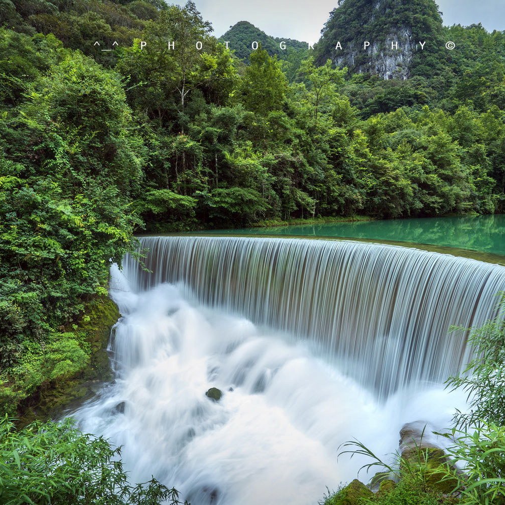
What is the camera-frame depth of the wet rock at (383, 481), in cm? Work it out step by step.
Edge pixels: (368, 484), (395, 484)
Actual size across the line of sight ~ 30.0 cm
Size in pixels = 395 - 368 = 27 px
Focal length ~ 330 px
Depth = focal length * actual size / size in pixels = 330 * 30.0 / 27 = 366.7 cm
